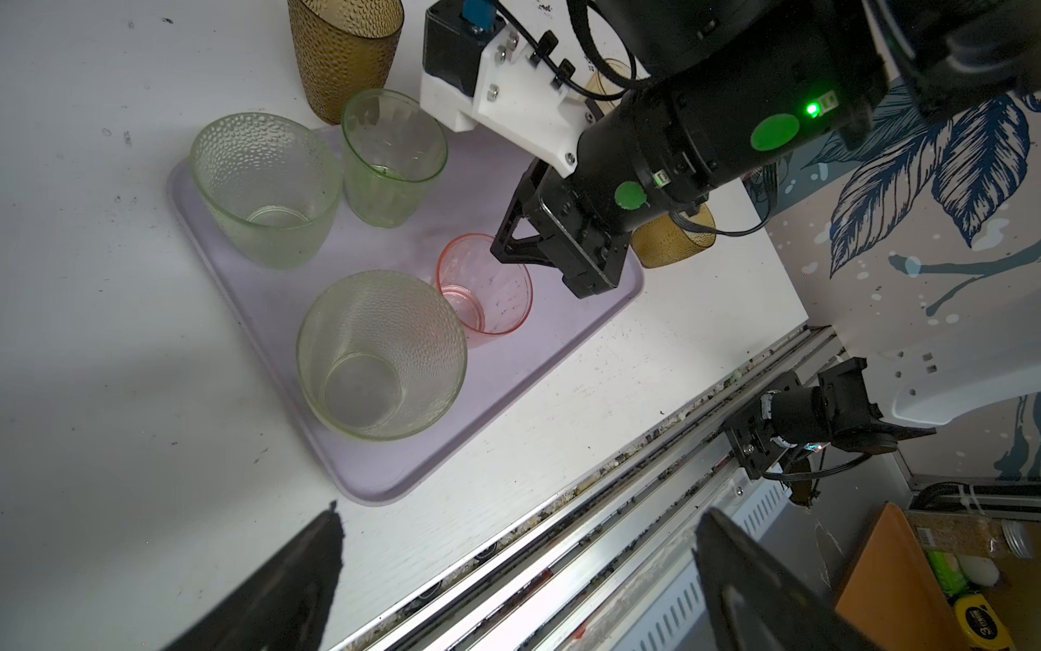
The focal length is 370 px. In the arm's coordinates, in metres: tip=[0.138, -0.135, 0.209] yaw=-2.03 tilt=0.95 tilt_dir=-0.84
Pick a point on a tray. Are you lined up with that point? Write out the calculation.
Tray: pixel (374, 471)
Spot straight below the gripper: (385, 498)
Gap right in the image ~ -0.007 m
Gap up in the image ~ 0.016 m
Image right, in the arm's axes = (cos(yaw), sin(yaw)) = (cos(-2.03), sin(-2.03)) = (-0.443, -0.896)
Image up, in the arm's axes = (-sin(yaw), cos(yaw)) = (0.896, -0.443)
Move = gap right * image right + gap up * image up = -0.007 * (-0.443, -0.896) + 0.016 * (0.896, -0.443) = (0.017, -0.001) m
New position = tip + move = (0.138, -0.135) + (0.017, -0.001) = (0.155, -0.136) m
Distance to move = sqrt(0.017**2 + (-0.001)**2) = 0.017 m
Lined up (within 0.02 m)? 0.017 < 0.02, so yes
